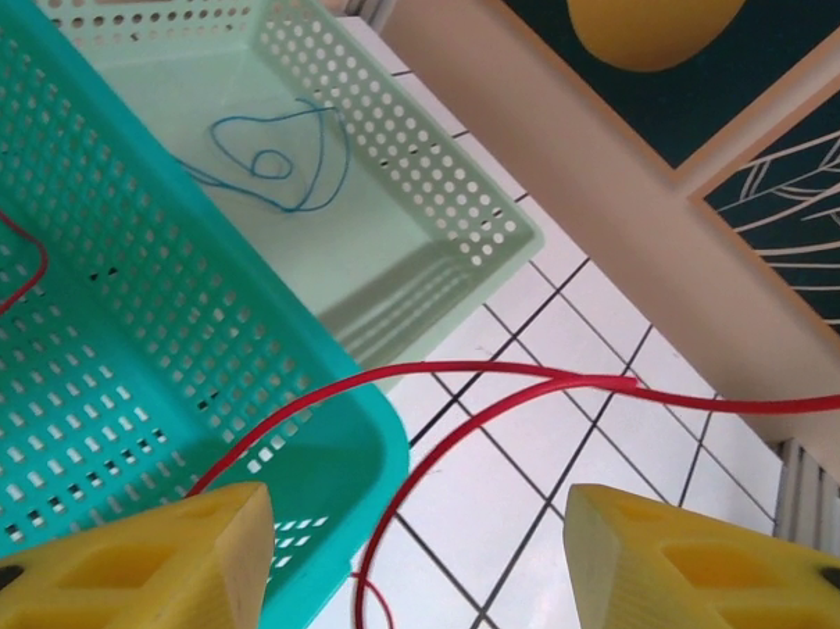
Prompt: sideways offset the teal basket at column 156, row 343 vs gripper
[inches] Reply in plain English.
Response: That's 5.5 inches left.

Prompt: Please estimate the fingertips' distance from the pale green basket at column 421, row 236. [inches] Reply in plain English.
Response: roughly 15.6 inches

Prompt: How far is the teal basket at column 156, row 343 from me, looking through this camera, in inches? Reply in plain English.
Response: It's about 11.5 inches away.

